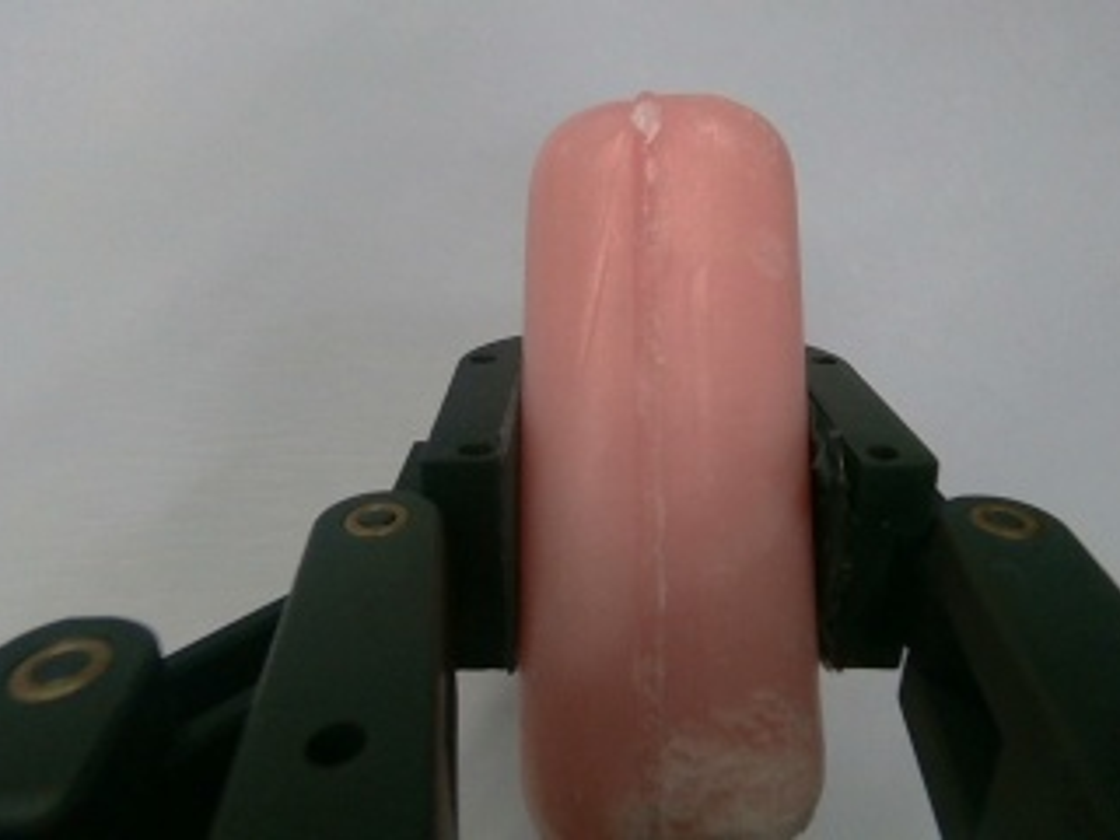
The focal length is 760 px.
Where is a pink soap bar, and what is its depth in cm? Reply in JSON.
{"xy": [666, 579], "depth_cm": 7.5}
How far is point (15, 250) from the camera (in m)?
0.151
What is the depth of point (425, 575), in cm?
6.8
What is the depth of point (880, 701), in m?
0.143
